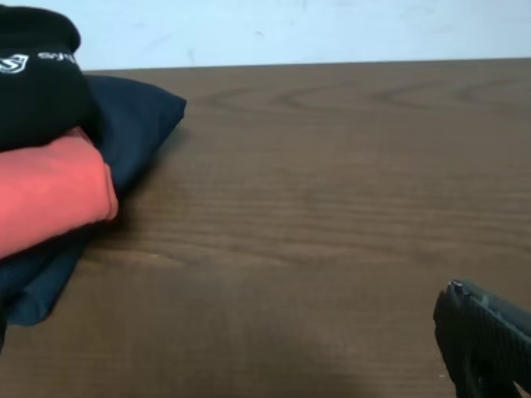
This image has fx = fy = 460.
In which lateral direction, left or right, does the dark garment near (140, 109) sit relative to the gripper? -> left
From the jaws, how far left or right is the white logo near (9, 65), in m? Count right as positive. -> -0.138
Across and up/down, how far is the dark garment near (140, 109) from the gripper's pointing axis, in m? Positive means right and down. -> (-0.069, 0.073)
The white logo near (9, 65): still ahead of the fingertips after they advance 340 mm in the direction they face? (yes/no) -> No
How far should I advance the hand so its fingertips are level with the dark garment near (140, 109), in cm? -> 29.4
